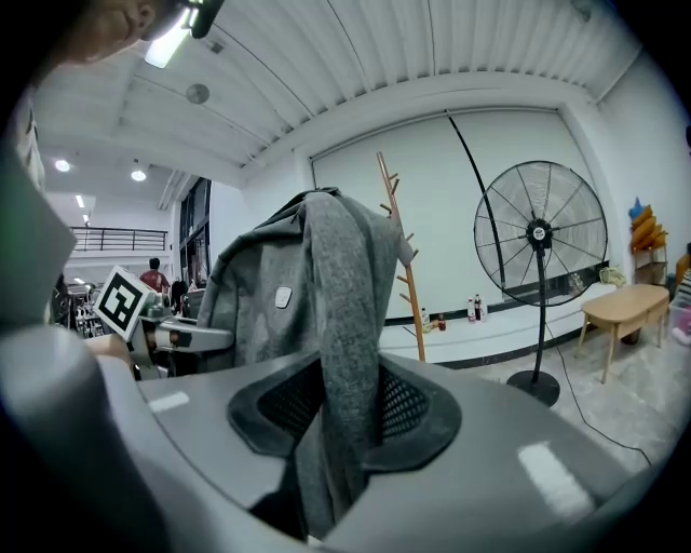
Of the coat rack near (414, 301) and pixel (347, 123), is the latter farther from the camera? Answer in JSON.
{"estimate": true}
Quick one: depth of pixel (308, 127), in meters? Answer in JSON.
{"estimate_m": 1.551}
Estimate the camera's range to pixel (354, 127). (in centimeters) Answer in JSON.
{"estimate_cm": 148.3}
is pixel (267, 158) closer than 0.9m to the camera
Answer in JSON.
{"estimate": false}
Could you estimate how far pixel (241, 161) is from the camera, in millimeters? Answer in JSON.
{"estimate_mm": 1880}
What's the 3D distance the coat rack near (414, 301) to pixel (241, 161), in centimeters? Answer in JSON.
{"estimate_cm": 285.6}
